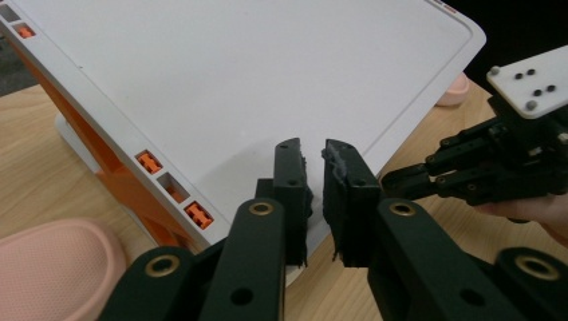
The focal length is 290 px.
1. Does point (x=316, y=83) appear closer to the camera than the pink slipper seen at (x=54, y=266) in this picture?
yes
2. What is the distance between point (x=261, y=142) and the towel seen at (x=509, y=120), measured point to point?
can't see any towel
